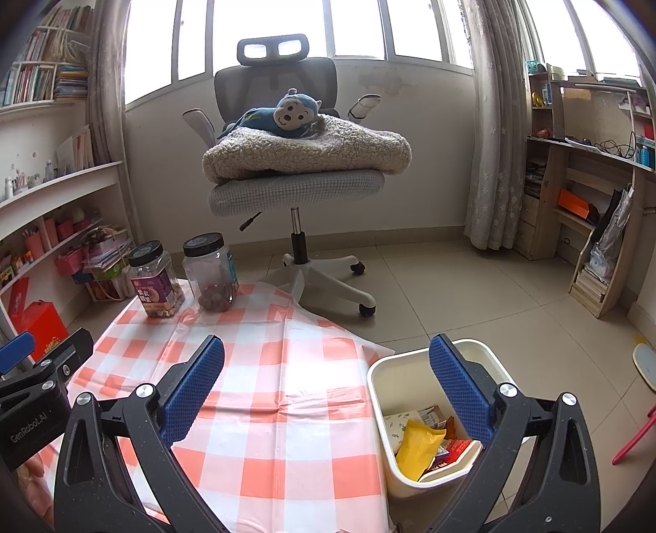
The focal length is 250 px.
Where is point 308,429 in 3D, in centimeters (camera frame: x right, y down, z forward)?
(-2.6, 21.1, 28.2)

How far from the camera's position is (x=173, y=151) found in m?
1.100

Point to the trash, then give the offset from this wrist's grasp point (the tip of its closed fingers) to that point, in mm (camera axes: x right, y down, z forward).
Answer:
(418, 449), offset (152, 271, 197)

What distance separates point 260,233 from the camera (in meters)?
1.392

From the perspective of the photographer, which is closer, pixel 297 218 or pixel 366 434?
pixel 366 434

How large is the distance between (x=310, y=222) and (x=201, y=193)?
644mm

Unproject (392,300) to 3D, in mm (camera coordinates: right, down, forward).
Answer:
(253, 126, 968)

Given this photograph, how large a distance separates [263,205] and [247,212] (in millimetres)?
43

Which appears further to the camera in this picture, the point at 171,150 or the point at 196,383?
the point at 171,150

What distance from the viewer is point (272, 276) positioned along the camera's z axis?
0.959 metres

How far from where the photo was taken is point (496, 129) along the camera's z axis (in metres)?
0.898

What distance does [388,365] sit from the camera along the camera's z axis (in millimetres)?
378

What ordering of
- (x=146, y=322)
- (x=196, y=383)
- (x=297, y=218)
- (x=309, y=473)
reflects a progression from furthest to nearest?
(x=297, y=218) → (x=146, y=322) → (x=309, y=473) → (x=196, y=383)

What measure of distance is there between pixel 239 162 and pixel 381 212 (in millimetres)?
992

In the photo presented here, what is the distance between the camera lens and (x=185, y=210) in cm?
125.6

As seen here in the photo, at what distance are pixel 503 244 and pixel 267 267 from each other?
4.398ft

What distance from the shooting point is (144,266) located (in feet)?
1.467

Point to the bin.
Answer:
(382,394)

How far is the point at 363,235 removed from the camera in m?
1.426
